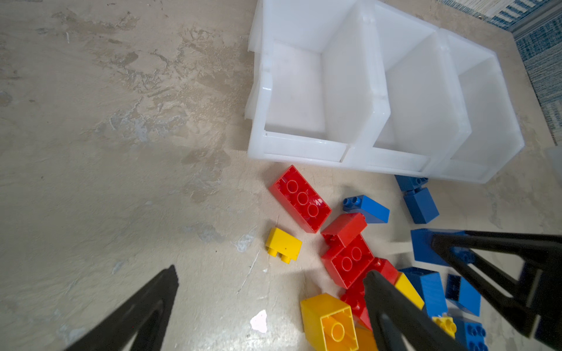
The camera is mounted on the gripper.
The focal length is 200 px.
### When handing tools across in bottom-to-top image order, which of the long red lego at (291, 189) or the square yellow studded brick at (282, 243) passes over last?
the long red lego

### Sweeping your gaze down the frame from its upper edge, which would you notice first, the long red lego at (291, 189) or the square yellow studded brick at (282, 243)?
the long red lego

